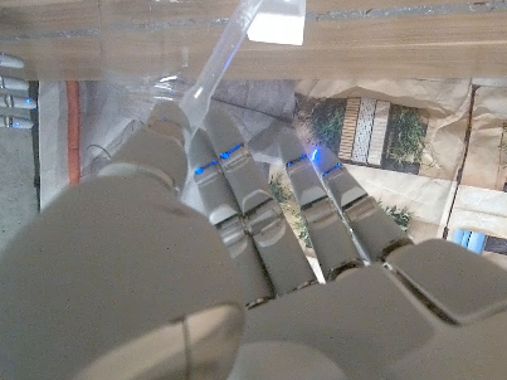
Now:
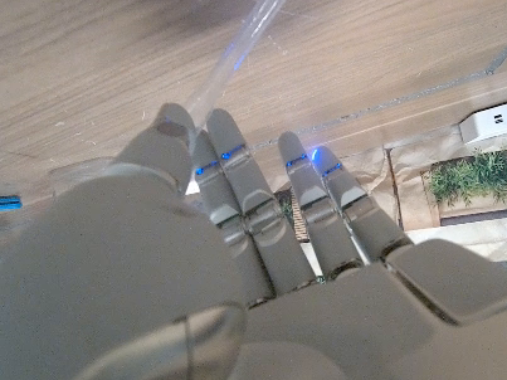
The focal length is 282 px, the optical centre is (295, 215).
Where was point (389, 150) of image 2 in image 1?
[476, 87]
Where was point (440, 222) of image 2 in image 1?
[504, 186]
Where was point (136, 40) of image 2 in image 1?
out of view
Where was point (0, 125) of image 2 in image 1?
out of view
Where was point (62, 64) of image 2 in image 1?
out of view
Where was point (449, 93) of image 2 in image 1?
out of view
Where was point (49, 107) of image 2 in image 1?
out of view
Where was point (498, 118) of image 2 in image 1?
out of view
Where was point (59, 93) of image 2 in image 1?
out of view
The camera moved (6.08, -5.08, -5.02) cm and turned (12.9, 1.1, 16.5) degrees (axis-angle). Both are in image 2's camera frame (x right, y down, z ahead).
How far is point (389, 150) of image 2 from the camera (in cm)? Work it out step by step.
Same point in image 1: (476, 87)
Lens distortion: small, but non-square pixels can throw off triangulation
Depth by eye: about 63.9 cm
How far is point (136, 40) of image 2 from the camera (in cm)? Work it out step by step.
Same point in image 1: out of view, so can't triangulate
Depth by eye: about 16.7 cm
